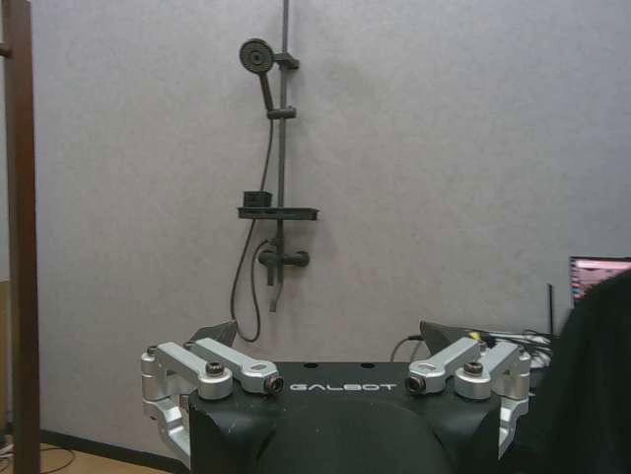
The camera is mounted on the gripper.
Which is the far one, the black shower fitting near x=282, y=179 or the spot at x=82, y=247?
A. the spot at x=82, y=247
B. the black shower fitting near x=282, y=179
A
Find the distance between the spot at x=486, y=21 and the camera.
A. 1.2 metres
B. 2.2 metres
A
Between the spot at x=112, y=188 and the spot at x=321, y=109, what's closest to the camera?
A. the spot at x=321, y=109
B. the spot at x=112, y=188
A
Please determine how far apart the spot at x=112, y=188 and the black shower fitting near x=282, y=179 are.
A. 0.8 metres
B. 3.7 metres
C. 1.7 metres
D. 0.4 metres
A
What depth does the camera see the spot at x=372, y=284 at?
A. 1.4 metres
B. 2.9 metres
A
